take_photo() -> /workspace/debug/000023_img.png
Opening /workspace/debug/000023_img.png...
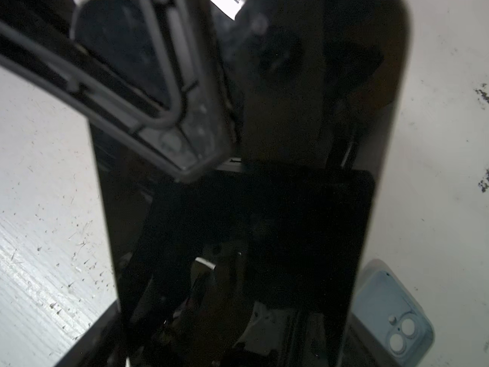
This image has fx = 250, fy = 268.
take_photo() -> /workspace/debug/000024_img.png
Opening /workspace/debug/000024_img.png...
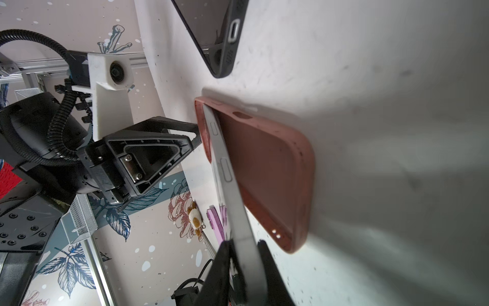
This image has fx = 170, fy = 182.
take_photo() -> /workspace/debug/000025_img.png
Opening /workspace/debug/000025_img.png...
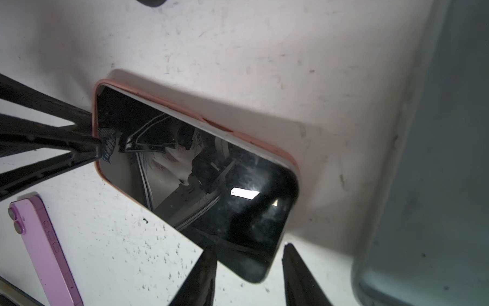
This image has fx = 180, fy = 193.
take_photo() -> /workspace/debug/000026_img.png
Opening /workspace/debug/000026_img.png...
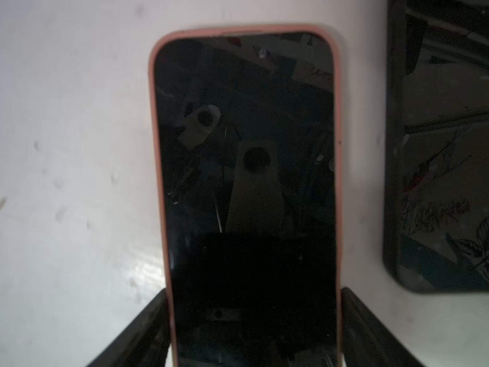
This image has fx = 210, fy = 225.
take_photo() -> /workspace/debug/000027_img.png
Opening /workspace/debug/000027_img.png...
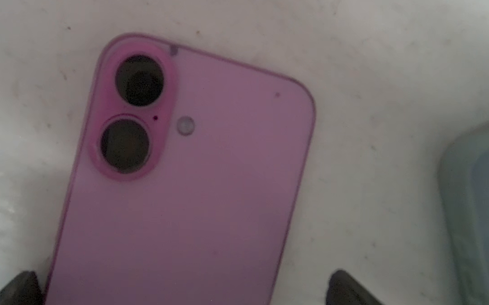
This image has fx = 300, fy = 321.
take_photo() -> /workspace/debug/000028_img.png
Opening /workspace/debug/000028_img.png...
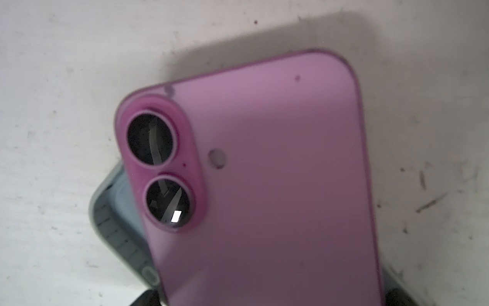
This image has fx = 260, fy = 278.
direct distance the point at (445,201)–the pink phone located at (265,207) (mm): 64
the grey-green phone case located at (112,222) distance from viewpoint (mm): 111
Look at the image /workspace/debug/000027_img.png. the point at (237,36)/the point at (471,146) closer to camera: point at (237,36)
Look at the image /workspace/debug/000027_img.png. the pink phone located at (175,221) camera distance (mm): 98
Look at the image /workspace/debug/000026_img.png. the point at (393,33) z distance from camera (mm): 79
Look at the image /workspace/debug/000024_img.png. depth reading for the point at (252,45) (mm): 88
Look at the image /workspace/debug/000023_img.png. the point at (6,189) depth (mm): 197
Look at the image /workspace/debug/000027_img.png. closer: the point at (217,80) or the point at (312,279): point at (217,80)
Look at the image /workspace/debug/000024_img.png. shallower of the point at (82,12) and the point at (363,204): point at (363,204)
